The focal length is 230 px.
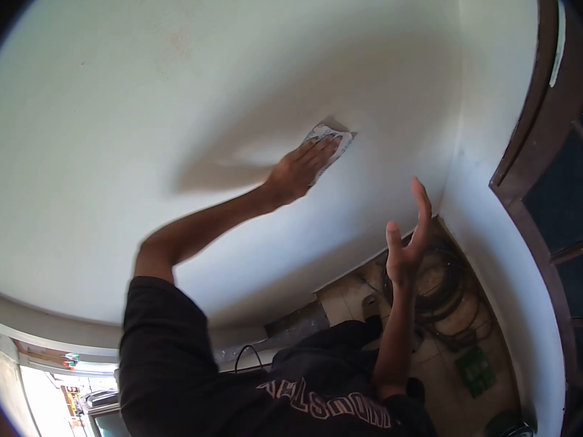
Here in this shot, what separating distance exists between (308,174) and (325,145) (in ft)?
0.220

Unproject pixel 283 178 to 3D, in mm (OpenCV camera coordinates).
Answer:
(-15, -75, 419)

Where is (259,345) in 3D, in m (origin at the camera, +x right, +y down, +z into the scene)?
(-0.312, 1.215, 1.887)

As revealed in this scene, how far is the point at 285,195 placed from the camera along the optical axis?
440 mm

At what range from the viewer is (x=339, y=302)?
1.424 meters

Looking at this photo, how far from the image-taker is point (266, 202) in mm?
422

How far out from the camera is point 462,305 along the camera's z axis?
97.8 cm

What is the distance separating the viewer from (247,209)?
0.403 meters

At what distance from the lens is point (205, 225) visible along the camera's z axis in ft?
1.144

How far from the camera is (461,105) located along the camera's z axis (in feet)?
1.430

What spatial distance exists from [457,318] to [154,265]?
1471 millimetres

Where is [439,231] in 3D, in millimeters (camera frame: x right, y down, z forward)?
(933, 76, 1194)

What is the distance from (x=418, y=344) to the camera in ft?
3.455

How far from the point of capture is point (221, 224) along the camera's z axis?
0.376 metres
